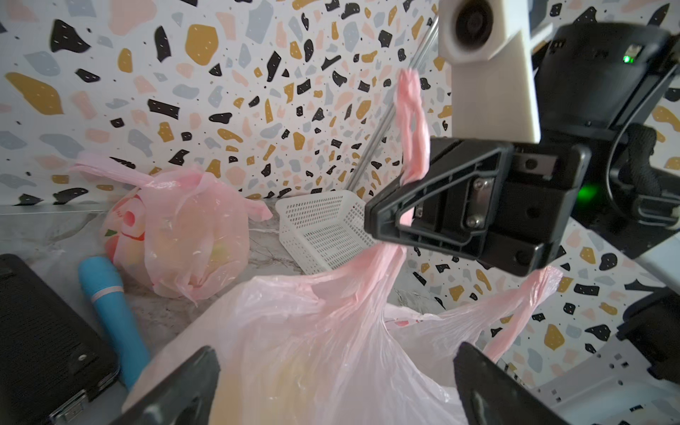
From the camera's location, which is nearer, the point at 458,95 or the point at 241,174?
the point at 458,95

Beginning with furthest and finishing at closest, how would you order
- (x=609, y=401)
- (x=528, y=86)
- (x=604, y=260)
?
(x=604, y=260), (x=609, y=401), (x=528, y=86)

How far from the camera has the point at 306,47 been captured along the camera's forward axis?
21.97 inches

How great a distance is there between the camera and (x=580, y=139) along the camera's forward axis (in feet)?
0.519

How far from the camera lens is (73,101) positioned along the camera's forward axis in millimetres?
376

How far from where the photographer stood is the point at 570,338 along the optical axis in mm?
616

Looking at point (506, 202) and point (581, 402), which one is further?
point (581, 402)

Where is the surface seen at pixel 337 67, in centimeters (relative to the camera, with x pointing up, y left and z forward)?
(38.8, -0.4, 64.1)

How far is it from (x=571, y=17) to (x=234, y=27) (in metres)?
0.718

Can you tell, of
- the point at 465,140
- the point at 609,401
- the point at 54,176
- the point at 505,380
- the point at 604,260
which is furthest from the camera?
the point at 604,260

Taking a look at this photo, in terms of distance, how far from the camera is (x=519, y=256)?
0.137 m

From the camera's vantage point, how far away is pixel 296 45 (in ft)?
1.774

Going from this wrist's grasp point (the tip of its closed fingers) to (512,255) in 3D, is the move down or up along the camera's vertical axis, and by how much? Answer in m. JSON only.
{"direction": "up", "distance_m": 0.032}

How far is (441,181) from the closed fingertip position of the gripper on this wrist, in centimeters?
10.0

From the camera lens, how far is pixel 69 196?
0.451 m

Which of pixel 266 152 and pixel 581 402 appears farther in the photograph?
pixel 266 152

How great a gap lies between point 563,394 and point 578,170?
0.445 meters

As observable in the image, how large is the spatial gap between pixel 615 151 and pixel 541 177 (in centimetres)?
8.1

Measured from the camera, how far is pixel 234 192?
1.425ft

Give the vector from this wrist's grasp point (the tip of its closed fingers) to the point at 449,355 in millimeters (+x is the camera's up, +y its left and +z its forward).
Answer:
(-67, -106, 128)

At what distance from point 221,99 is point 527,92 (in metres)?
0.555

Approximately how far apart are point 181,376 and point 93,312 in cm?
42.1

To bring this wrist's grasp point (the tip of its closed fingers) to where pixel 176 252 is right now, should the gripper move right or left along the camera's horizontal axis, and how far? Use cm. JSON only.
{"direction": "left", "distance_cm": 22.9}

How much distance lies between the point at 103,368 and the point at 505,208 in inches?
16.67

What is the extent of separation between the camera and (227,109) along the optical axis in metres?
0.534

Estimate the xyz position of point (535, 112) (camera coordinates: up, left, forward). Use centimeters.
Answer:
(5.4, -10.7, 12.7)

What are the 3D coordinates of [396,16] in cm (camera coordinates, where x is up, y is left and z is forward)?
(52.6, -16.6, 65.3)
